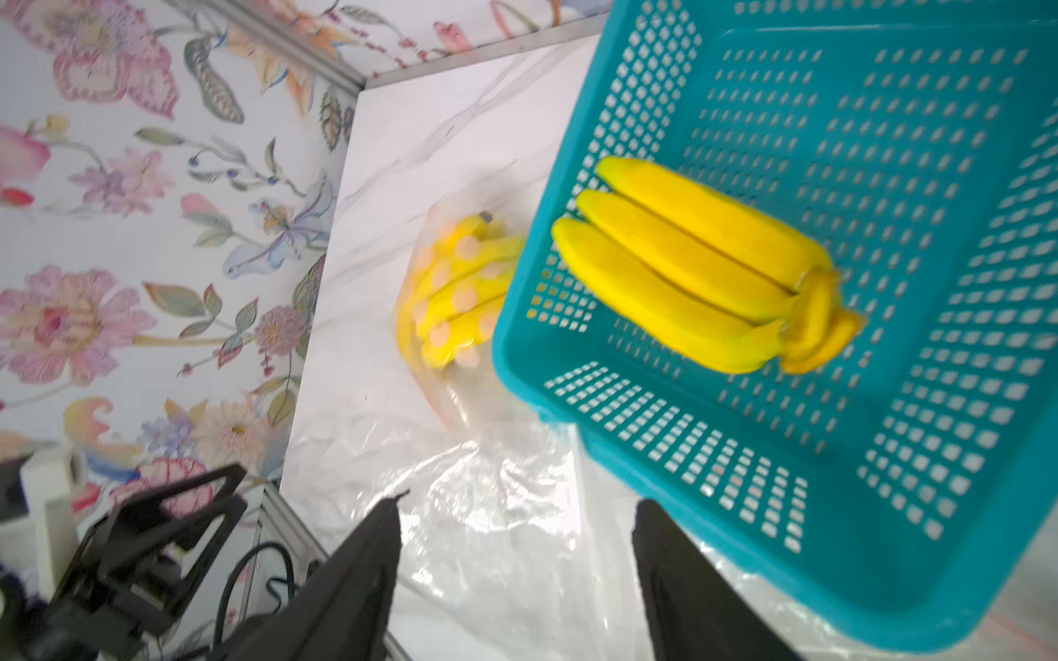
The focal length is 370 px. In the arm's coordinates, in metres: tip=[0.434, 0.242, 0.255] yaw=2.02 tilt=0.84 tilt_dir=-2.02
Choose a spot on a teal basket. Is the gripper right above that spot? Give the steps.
Teal basket: pixel (868, 478)
Spot straight below the gripper: (678, 438)
Gap right in the picture ~ 0.097 m
Gap up in the picture ~ -0.018 m
Picture right, in the arm's axes = (cos(yaw), sin(yaw)) = (cos(2.02), sin(2.02)) = (-0.434, 0.901)
Picture up, in the arm's axes = (-sin(yaw), cos(yaw)) = (-0.901, -0.434)
Move = gap right * picture right + gap up * picture up = 0.097 * (-0.434, 0.901) + (-0.018) * (-0.901, -0.434) = (-0.026, 0.095) m
Target = tip + move = (0.434, 0.242) + (-0.026, 0.095) = (0.408, 0.337) m
Length of the move = sqrt((-0.026)**2 + 0.095**2) = 0.098 m
Lined up (within 0.02 m)? 0.098 >= 0.02, so no
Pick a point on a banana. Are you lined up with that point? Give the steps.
Banana: pixel (692, 326)
Spot straight below the gripper: (678, 438)
Gap right in the picture ~ 0.015 m
Gap up in the picture ~ 0.067 m
Picture right, in the arm's axes = (cos(yaw), sin(yaw)) = (cos(2.02), sin(2.02)) = (-0.434, 0.901)
Picture up, in the arm's axes = (-sin(yaw), cos(yaw)) = (-0.901, -0.434)
Move = gap right * picture right + gap up * picture up = 0.015 * (-0.434, 0.901) + 0.067 * (-0.901, -0.434) = (-0.067, -0.016) m
Target = tip + move = (0.434, 0.242) + (-0.067, -0.016) = (0.367, 0.226) m
Length of the move = sqrt((-0.067)**2 + (-0.016)**2) = 0.069 m
Lined up (within 0.02 m)? 0.069 >= 0.02, so no
